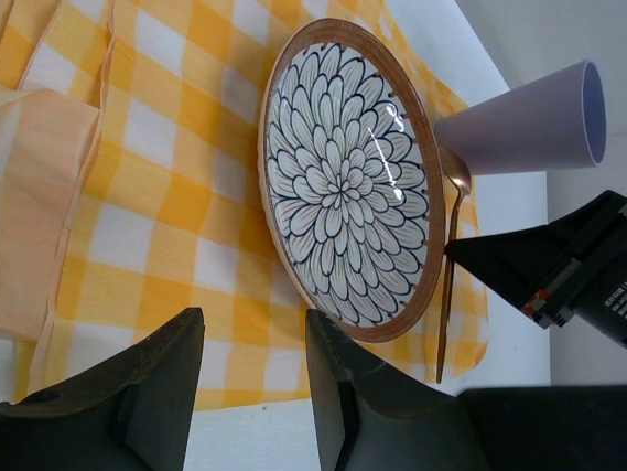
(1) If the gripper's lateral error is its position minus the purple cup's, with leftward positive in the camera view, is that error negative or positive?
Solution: Positive
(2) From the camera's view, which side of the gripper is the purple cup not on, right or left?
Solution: Left
